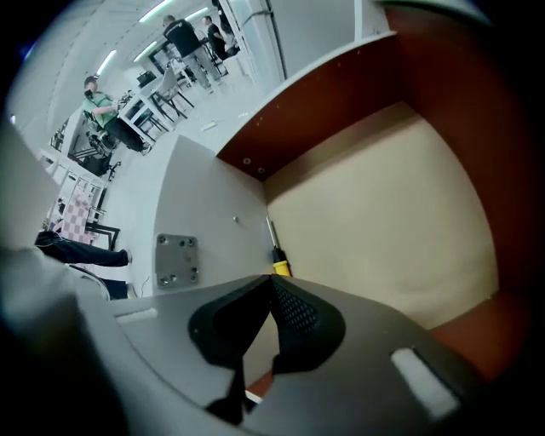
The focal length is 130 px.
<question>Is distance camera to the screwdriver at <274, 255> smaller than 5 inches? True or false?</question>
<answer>False</answer>
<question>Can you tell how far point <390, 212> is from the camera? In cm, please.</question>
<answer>10.8 centimeters</answer>
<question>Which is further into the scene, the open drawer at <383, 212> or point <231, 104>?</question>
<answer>Point <231, 104></answer>
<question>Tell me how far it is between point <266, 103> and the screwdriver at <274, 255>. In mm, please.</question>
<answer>188 millimeters</answer>
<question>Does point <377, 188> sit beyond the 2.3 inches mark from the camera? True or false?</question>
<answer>True</answer>
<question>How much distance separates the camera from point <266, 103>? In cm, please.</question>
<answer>11.3 centimeters</answer>
